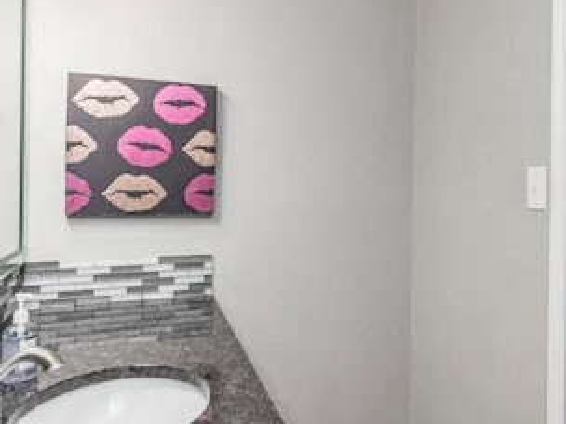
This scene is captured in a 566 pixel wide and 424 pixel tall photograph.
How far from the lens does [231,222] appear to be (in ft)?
7.11

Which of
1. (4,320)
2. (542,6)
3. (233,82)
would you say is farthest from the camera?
(233,82)

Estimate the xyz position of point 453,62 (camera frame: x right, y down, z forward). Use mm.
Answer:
(651, -573, 2022)

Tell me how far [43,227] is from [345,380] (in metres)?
1.25

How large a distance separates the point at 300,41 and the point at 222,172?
1.95 ft

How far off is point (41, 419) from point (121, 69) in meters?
1.17

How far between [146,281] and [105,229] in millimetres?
226

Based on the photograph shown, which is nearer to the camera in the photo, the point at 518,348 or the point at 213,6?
the point at 518,348

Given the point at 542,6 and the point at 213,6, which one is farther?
the point at 213,6

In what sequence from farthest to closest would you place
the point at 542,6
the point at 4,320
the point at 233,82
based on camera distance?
the point at 233,82 → the point at 4,320 → the point at 542,6

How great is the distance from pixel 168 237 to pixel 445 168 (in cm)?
105

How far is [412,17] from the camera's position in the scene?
2291 millimetres

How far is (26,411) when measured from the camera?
1304 mm

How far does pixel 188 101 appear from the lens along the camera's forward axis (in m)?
2.05

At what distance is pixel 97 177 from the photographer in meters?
2.01

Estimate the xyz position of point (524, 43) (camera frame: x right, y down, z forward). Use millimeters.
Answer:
(743, -520, 1593)

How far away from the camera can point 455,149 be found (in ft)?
6.63

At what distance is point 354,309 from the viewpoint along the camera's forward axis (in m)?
2.31

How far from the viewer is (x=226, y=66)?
6.98 ft

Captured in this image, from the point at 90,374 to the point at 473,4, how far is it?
1645 millimetres

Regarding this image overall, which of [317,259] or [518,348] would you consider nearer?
[518,348]

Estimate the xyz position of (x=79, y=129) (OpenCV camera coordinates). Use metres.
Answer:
(-0.65, -0.28, 1.99)

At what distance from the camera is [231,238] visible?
7.10ft
